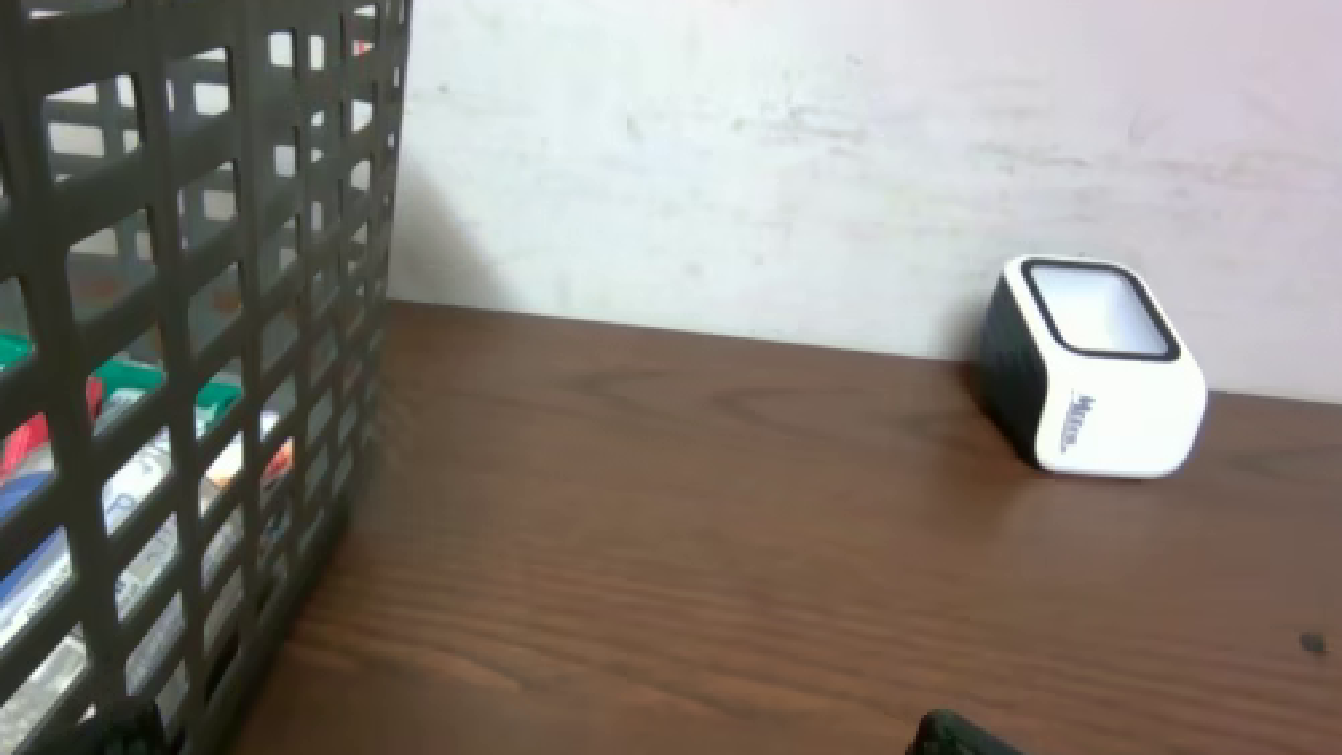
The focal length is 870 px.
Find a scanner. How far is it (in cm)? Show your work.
Location: (1094, 368)
Opposite edges: (971, 359), (1203, 375)
Size in pixels = √((1203 − 971)² + (375 − 359)²) = 233 px
True size ≈ 12.7 cm
Distance = focal length × true size / size in pixels = 870 × 12.7 / 233 = 47.4 cm
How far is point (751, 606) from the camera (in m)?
0.37
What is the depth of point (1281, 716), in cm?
33.5
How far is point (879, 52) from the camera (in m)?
0.51
